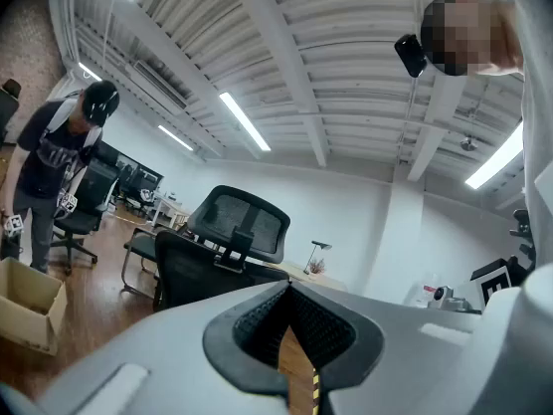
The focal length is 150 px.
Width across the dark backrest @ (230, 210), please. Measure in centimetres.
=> About 17.0 cm.
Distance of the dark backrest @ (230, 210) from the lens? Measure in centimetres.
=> Looks like 44.5 cm.
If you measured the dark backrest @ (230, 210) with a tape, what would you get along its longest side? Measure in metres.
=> 0.300 m.
